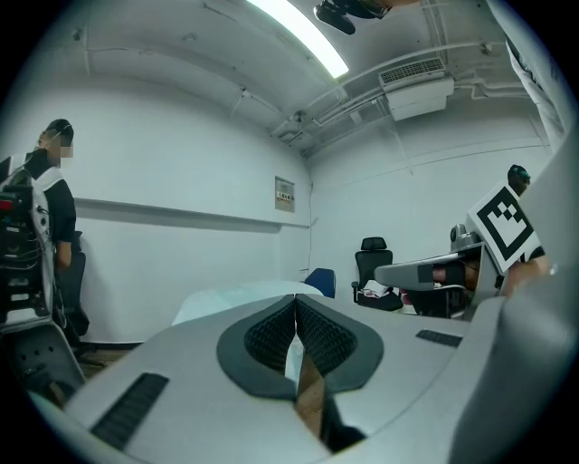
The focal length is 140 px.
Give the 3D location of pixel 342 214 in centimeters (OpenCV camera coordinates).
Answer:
(85.0, -25.6, 216.7)

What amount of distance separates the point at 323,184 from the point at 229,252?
196.6 centimetres

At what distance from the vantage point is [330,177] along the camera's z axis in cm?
234.4

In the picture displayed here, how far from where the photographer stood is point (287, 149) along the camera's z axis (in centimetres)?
228.6

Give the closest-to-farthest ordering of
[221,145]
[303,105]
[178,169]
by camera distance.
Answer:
[178,169] → [221,145] → [303,105]

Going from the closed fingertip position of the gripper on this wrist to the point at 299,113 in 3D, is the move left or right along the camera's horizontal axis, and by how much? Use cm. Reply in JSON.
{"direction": "right", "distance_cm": 11.1}

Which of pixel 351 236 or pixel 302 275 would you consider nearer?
pixel 351 236

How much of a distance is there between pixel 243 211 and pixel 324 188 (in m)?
1.557

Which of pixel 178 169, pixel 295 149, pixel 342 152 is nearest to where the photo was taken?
pixel 178 169

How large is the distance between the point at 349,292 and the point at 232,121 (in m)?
3.062

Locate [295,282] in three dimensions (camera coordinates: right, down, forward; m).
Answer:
(0.043, 0.513, 1.283)

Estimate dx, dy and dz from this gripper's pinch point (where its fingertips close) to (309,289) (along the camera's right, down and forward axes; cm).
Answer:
(14.5, 43.0, 93.7)

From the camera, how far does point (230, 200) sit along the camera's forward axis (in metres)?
1.465

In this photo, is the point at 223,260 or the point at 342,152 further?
the point at 342,152

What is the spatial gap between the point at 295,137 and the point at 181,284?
2.675m

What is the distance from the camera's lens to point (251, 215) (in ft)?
5.467

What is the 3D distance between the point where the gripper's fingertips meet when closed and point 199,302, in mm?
948

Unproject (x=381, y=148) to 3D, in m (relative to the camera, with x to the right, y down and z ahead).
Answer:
(1.414, -1.279, 1.721)

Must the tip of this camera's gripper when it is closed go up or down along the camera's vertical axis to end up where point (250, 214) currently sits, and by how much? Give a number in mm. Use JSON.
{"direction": "up", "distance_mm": 246}

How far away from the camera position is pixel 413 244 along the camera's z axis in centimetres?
143.1

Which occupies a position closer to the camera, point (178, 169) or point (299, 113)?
point (178, 169)

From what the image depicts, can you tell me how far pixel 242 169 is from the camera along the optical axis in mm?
1599

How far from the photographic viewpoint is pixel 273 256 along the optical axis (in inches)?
80.05

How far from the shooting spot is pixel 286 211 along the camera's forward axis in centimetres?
212.5

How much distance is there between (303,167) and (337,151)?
0.723 m

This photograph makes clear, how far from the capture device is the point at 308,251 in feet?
8.222

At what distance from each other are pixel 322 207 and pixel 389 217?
1.129 meters
